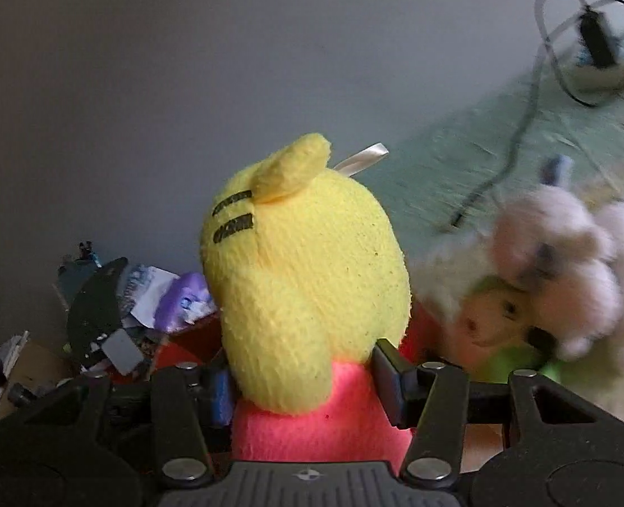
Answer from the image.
* **the surface at (608, 251) minus the plush at (310, 273) depth:** 3 inches
* **the surface at (1, 272) or the surface at (171, 214) in front:** the surface at (171, 214)
* **the plush at (310, 273) / the surface at (608, 251) distance:** 8 inches
* **closest to lens, the surface at (458, 423) or the surface at (396, 58):** the surface at (458, 423)
* **point-to-point distance the surface at (38, 365)–the surface at (466, 353):** 52 inches
* **the surface at (396, 58) distance from the surface at (171, 214):** 23 inches
* **distance from camera to the surface at (38, 365):** 43 inches
